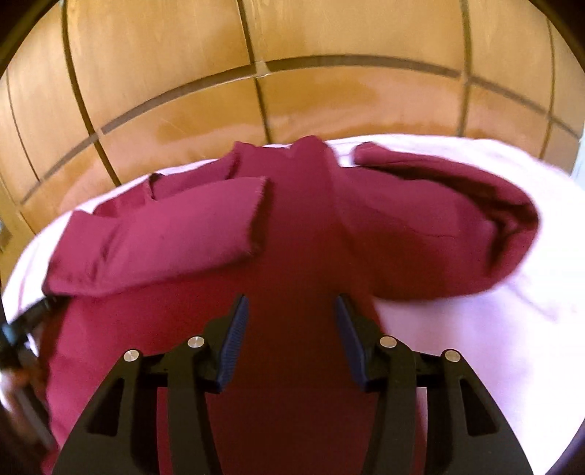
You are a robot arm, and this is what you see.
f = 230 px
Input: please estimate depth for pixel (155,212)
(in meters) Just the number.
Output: 0.23
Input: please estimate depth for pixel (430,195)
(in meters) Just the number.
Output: 0.17
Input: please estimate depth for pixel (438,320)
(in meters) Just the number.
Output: 0.12
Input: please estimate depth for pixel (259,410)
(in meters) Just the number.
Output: 0.10
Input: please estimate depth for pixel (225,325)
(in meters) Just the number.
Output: 0.09
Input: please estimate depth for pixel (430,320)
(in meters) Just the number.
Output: 0.12
